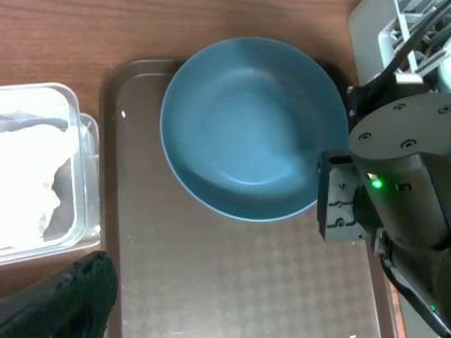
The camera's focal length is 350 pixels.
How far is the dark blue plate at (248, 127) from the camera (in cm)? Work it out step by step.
Actual size ~ 19.8 cm
Edges: (205, 203), (297, 50)
Size in pixels = sqrt((297 - 205)**2 + (203 - 50)**2) = 179 px
Depth = focal length * actual size / size in pixels = 350 * 19.8 / 179 = 38.7 cm
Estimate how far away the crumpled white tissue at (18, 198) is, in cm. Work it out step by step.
Actual size ~ 10.8 cm
Edges: (15, 247), (23, 128)
Size in pixels = sqrt((23 - 15)**2 + (247 - 128)**2) = 119 px
Depth = focal length * actual size / size in pixels = 350 * 10.8 / 119 = 31.8 cm
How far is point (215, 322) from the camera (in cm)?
35.8
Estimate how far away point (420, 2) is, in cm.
46.5
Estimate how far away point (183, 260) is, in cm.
36.6
